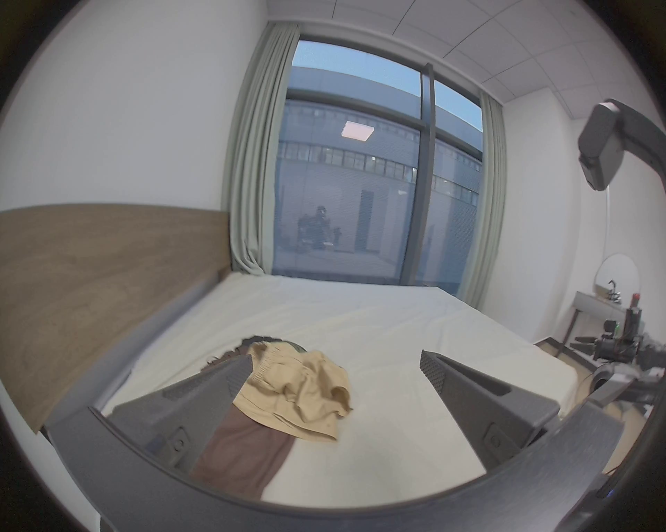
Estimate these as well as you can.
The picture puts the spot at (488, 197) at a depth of 58 inches.
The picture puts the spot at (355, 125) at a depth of 53 inches.
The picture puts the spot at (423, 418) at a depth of 15 inches.
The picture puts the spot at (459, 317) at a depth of 41 inches.
